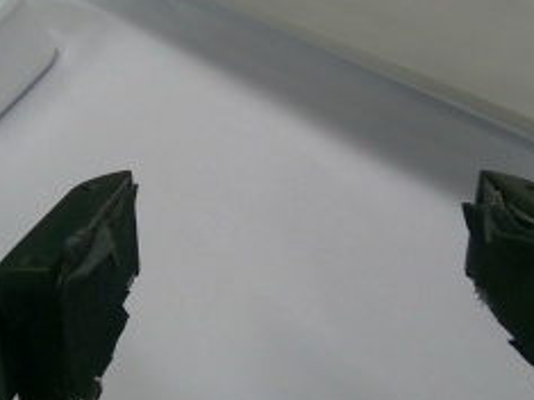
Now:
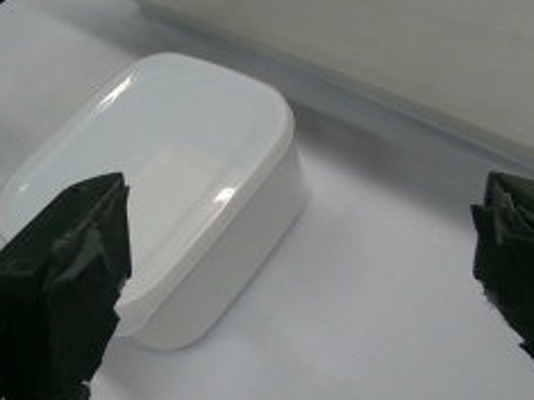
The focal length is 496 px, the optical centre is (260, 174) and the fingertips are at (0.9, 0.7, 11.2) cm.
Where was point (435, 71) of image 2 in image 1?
[458, 48]
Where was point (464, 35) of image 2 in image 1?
[493, 10]
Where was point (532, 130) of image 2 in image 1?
out of view
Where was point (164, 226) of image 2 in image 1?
[167, 206]
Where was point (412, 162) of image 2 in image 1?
[427, 142]
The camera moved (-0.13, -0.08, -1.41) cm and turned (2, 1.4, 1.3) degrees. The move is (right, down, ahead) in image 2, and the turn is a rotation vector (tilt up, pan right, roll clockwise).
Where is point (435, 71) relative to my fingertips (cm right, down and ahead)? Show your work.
Match in image 1: (458, 48)
Lens distortion: small
Without the rotation = (458, 48) rotated by (-2, -1.4, -1.3) degrees = (440, 63)
Parallax in y = 63 - 71 = -8 px, too small to triangulate
Estimated depth ~ 27.0 cm
Right of the camera = (x - centre x) * depth / focal length = (435 - 260) * 27.0 / 496 = 9.5 cm
Down from the camera = (y - centre y) * depth / focal length = (71 - 174) * 27.0 / 496 = -5.6 cm
Offset = (right, down, depth) - fingertips = (9.5, -5.6, 27.0) - (0.9, 0.7, 11.2) = (8.6, -6.3, 15.8) cm
Is that point where the fingertips would close? no
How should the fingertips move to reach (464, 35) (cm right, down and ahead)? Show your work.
Match in image 1: (493, 10)
Lens distortion: small
Without the rotation = (493, 10) rotated by (-2, -1.4, -1.3) degrees = (472, 26)
Parallax in y = 26 - 35 = -9 px, too small to triangulate
Estimated depth ~ 28.0 cm
Right of the camera = (x - centre x) * depth / focal length = (464 - 260) * 28.0 / 496 = 11.5 cm
Down from the camera = (y - centre y) * depth / focal length = (35 - 174) * 28.0 / 496 = -7.8 cm
Offset = (right, down, depth) - fingertips = (11.5, -7.8, 28.0) - (0.9, 0.7, 11.2) = (10.6, -8.5, 16.8) cm
Is that point where the fingertips would close? no
